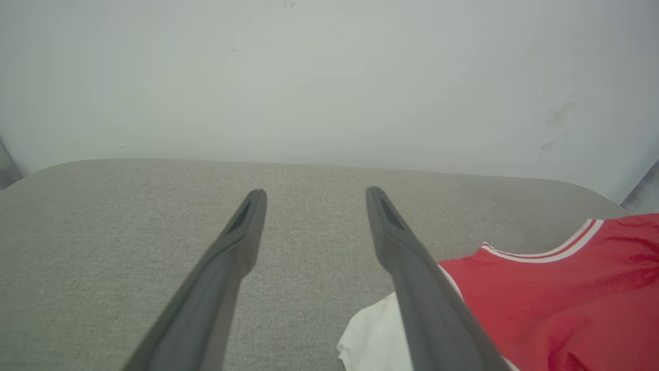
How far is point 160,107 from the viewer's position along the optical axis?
0.541m

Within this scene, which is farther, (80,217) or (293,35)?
(293,35)

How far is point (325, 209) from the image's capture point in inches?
13.27

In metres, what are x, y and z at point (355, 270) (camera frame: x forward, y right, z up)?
(0.257, 0.028, -0.095)

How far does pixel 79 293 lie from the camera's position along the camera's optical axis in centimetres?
20.6

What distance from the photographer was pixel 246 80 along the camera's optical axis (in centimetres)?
53.3

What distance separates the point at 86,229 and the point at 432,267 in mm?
356

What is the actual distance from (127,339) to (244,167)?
280 millimetres

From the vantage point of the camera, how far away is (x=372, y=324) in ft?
0.695

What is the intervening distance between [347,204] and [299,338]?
0.185m

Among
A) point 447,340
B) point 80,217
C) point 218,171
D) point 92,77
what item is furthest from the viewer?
point 92,77

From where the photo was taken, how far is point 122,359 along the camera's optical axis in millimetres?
171

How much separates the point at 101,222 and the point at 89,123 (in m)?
0.419

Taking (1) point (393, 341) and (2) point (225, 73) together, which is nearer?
(1) point (393, 341)

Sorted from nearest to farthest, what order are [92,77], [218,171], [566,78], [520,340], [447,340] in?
[447,340] < [520,340] < [218,171] < [92,77] < [566,78]

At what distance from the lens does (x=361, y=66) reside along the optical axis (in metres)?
0.544

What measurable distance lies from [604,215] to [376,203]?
591 millimetres

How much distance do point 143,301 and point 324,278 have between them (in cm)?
15.8

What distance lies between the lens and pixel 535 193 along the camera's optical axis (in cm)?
46.7

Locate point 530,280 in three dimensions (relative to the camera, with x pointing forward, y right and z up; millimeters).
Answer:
(248, 206, -104)

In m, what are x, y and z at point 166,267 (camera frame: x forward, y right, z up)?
(0.237, -0.155, -0.086)

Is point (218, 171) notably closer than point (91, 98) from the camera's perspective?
Yes

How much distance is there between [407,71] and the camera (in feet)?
1.842
